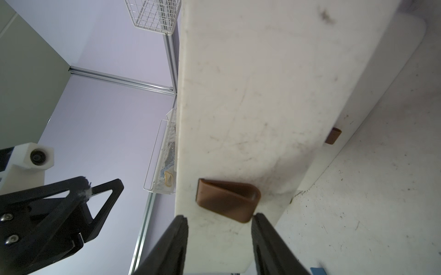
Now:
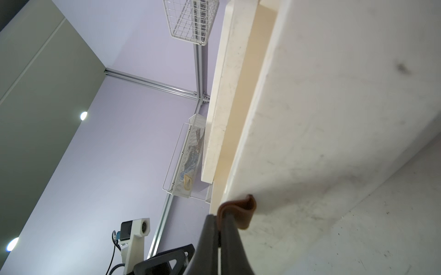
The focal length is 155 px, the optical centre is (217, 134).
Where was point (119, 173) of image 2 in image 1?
[95, 178]
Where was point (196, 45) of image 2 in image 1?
[166, 37]
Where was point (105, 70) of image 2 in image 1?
[70, 68]
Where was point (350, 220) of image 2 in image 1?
[314, 192]
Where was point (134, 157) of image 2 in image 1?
[110, 159]
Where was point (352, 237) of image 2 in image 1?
[317, 207]
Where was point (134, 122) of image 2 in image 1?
[107, 123]
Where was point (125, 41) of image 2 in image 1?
[89, 36]
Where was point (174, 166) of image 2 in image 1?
[154, 164]
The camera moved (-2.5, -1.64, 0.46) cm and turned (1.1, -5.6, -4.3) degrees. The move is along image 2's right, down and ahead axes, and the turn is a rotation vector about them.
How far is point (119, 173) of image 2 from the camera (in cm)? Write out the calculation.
In image 1: (95, 178)
Lens distortion: small
Corrected for the turn = (95, 178) rotated by (-1.1, 5.6, 4.3) degrees = (115, 170)
Shift in x = 115 - 119 = -4 px, too small to triangulate
Estimated depth ≈ 72.1 cm
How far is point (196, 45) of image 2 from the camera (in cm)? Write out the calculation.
In image 1: (166, 37)
Lens distortion: small, but non-square pixels can throw off triangulation
Estimated depth ≈ 54.1 cm
